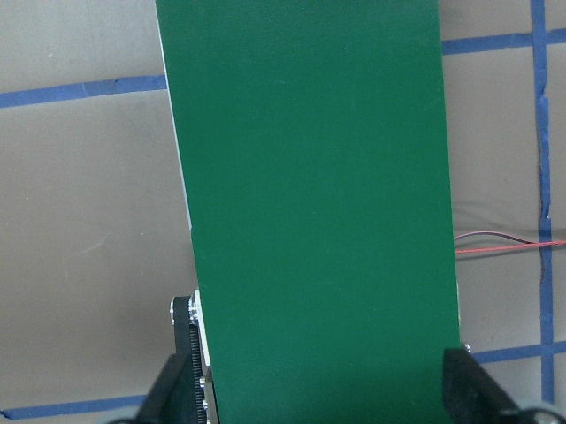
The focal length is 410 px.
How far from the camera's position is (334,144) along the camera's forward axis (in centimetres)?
22.3

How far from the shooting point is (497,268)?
12.17 inches

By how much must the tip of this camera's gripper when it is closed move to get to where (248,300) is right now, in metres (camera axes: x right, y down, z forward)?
(-0.034, -0.007, 0.075)

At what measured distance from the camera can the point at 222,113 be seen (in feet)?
0.718

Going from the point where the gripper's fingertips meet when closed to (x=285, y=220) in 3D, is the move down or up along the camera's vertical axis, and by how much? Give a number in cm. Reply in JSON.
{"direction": "up", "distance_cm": 5.4}

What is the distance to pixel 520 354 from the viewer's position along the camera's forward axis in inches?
12.58

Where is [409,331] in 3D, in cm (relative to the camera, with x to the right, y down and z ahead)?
(7.1, 7.2, 23.9)

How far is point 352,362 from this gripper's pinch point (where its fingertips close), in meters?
0.093

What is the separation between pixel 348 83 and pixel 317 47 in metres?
0.025

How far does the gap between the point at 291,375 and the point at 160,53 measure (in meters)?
0.230

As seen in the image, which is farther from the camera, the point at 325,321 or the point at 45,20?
the point at 45,20

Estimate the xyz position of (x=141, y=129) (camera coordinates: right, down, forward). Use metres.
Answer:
(-0.104, -0.057, 0.290)

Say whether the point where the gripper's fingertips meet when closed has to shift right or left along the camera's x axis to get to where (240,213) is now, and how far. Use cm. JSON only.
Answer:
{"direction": "left", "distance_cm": 3.7}

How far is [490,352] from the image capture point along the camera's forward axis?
31.9 cm

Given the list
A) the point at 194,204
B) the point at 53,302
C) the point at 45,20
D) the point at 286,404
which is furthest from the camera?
the point at 53,302

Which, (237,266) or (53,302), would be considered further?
(53,302)

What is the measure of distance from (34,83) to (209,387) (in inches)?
9.35

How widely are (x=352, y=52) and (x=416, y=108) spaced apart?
0.046 meters

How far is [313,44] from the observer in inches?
8.48

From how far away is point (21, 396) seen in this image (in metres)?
0.316

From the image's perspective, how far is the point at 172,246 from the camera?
0.302 metres

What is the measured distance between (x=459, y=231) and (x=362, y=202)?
0.117m

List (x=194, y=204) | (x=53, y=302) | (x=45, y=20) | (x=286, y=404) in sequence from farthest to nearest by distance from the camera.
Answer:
(x=53, y=302), (x=45, y=20), (x=286, y=404), (x=194, y=204)

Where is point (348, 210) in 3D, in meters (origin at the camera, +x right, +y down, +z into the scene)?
(0.034, 0.001, 0.228)

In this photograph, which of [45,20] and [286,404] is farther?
[45,20]

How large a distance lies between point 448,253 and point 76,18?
0.287 m

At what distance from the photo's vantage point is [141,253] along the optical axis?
0.993 ft
